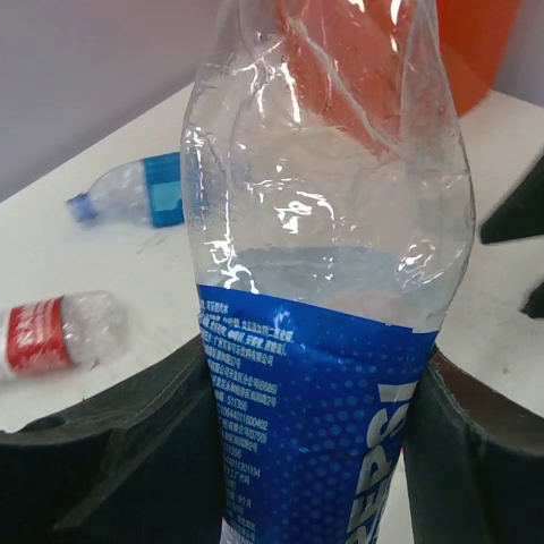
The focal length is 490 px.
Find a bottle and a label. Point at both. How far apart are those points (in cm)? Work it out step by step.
Bottle: pixel (60, 333), depth ≈ 43.5 cm
Label: pixel (36, 351), depth ≈ 42.8 cm
Offset in the image plane ≈ 2.3 cm
Depth offset = 43.5 - 42.8 = 0.7 cm
Distance = sqrt(offset in the image plane^2 + depth offset^2) = sqrt(2.3^2 + 0.7^2) = 2.4 cm
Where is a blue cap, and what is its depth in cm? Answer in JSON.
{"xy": [83, 212], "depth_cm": 55.8}
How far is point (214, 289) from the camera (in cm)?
10.5
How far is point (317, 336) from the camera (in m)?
0.10
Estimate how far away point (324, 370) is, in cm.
9.7
